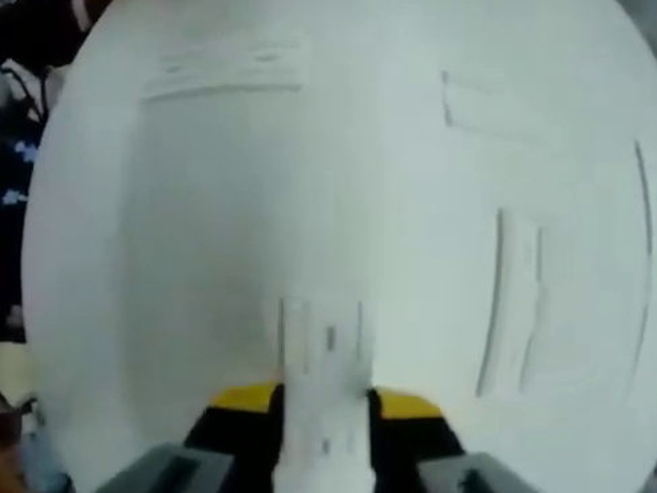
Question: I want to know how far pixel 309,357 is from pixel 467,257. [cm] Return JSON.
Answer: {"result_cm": 8.5}

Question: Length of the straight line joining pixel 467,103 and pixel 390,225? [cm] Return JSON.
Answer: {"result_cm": 8.8}

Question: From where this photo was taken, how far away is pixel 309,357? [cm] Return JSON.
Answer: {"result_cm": 11.0}

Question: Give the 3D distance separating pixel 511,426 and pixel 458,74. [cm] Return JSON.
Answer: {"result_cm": 21.3}

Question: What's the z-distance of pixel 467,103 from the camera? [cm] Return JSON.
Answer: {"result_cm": 12.9}

